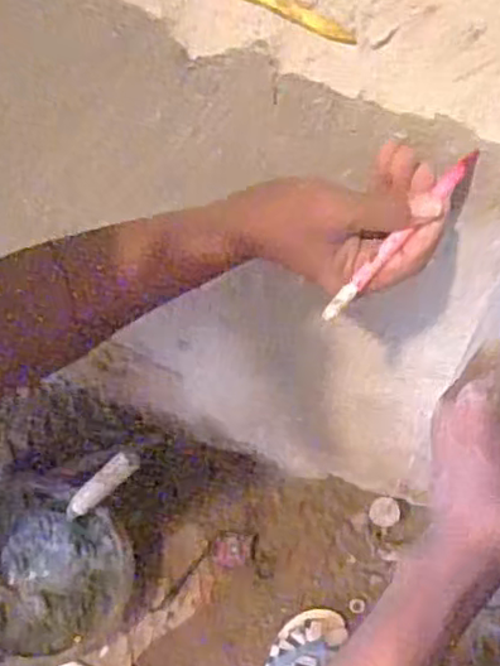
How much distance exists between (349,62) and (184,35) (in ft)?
0.34

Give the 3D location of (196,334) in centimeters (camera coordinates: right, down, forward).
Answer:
(-8.4, 0.4, 126.7)

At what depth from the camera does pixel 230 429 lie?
131.4cm

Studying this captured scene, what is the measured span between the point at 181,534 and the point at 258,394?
0.880ft

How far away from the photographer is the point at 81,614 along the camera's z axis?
4.012 ft

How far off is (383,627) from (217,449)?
0.94 m

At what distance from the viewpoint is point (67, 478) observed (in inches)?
48.76

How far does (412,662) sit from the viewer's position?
369 mm

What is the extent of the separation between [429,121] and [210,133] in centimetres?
16.6

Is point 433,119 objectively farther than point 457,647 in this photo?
No

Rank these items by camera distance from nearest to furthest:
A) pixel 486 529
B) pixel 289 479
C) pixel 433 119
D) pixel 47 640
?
pixel 486 529, pixel 433 119, pixel 47 640, pixel 289 479

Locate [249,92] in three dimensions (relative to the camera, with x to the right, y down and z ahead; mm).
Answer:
(1, -154, 520)

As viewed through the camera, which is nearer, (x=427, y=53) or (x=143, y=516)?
(x=427, y=53)

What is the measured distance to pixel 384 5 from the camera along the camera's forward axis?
489mm

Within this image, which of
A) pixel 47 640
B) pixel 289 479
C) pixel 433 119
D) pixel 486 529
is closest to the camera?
pixel 486 529

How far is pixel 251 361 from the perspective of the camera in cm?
128.9

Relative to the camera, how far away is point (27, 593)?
1.19 m

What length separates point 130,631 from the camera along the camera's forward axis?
4.173 feet

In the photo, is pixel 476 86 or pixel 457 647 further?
pixel 457 647

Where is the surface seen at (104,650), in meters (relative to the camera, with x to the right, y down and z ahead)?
(-0.231, 0.506, 1.249)

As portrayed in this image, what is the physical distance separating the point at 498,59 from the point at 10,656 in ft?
3.58

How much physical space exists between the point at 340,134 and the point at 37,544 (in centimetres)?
92.0

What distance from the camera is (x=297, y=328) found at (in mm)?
1274
